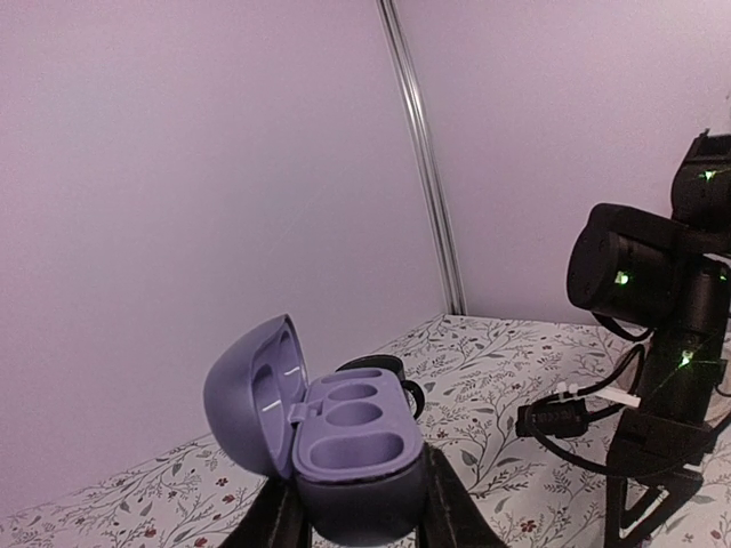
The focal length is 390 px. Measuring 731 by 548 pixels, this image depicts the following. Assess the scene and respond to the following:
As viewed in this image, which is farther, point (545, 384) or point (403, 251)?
point (403, 251)

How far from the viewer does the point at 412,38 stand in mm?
784

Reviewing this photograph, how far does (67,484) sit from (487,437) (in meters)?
0.59

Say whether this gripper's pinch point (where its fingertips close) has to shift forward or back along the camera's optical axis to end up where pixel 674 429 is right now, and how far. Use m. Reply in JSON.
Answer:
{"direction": "forward", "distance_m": 0.066}

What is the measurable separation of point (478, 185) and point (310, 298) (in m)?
0.42

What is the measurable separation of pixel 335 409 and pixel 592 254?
0.643ft

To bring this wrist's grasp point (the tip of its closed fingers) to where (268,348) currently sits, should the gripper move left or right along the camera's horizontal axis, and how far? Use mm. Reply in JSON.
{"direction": "left", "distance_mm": 22}

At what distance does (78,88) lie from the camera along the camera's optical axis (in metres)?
0.42

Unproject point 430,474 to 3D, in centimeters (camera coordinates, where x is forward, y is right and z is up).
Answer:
(7.9, 1.5, -4.7)

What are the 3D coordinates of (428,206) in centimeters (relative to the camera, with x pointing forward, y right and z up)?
(86.7, 15.1, 14.3)

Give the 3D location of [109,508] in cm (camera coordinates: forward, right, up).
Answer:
(36.9, -33.3, -31.5)

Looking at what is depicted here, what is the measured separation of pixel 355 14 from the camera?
0.74 meters

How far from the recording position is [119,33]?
0.45 metres

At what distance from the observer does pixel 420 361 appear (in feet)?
2.19

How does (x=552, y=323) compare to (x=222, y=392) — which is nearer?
(x=222, y=392)

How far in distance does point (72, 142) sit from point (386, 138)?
0.60 m

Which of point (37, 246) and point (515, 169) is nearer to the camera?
point (37, 246)

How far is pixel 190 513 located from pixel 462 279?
2.389 ft

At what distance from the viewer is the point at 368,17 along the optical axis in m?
0.76

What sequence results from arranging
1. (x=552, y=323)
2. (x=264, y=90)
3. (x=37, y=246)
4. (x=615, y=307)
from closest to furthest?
(x=615, y=307) < (x=37, y=246) < (x=264, y=90) < (x=552, y=323)

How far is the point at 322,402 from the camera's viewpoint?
0.311ft

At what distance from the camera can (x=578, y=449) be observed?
0.34 meters

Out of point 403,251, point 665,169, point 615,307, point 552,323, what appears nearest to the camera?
point 615,307

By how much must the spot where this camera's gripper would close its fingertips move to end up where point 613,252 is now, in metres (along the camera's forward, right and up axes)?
(0.094, 0.141, 0.061)

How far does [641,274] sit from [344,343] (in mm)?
588

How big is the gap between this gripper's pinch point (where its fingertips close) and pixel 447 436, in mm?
388

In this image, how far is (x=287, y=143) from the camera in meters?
0.64
